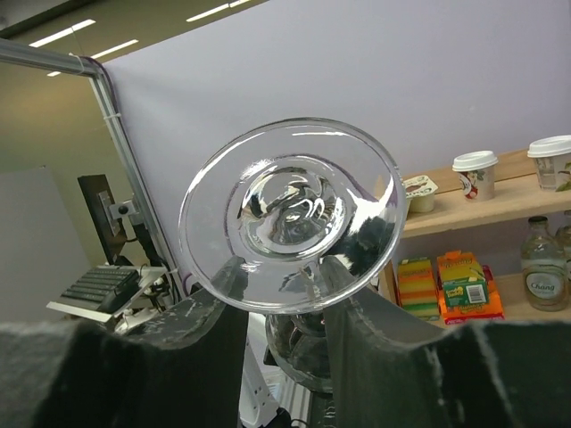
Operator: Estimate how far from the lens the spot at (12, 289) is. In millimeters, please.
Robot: 2118
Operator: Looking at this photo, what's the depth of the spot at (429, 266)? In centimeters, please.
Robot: 75.6
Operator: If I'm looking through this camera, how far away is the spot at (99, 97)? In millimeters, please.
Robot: 847
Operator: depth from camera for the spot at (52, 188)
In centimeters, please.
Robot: 250.0
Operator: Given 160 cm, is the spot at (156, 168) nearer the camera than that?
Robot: Yes
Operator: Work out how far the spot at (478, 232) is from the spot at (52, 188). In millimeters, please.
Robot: 2751
